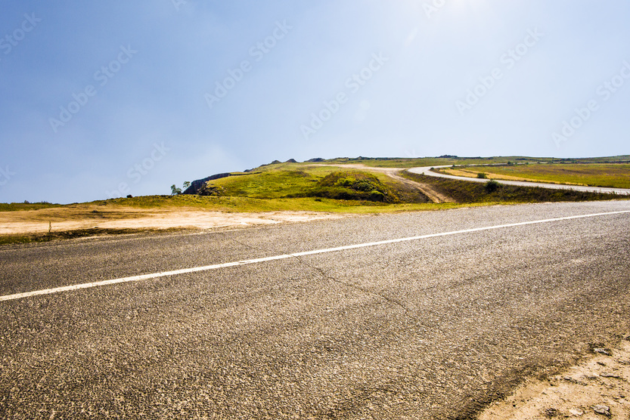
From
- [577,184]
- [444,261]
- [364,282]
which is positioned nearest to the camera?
[364,282]

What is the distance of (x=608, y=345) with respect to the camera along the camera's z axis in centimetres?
315

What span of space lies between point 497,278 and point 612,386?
6.94ft

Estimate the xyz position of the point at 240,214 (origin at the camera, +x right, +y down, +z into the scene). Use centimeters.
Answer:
(-331, 20, 1410)

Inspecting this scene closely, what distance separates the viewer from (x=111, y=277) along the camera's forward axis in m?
4.34

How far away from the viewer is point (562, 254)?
19.4 feet

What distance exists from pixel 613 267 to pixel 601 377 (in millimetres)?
3432

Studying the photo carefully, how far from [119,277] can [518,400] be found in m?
4.61

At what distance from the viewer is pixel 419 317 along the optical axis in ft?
11.4

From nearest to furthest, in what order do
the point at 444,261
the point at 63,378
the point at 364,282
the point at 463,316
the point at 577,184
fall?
1. the point at 63,378
2. the point at 463,316
3. the point at 364,282
4. the point at 444,261
5. the point at 577,184

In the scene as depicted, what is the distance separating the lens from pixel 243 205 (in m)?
17.6

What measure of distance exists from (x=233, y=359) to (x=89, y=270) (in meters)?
3.31

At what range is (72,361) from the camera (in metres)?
2.50

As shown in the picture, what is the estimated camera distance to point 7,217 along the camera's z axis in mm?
11462

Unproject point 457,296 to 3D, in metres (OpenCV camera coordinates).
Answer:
(1.69, 1.05, 4.04)

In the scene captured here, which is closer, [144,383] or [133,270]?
[144,383]

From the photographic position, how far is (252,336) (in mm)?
2988

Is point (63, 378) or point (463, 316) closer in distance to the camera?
point (63, 378)

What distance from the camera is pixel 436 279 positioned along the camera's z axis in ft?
15.0

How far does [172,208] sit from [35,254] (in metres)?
9.58

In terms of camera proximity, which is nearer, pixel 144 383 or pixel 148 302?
pixel 144 383

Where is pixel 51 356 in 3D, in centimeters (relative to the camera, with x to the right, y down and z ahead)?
(-220, 123, 255)

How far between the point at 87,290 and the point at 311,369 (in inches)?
123
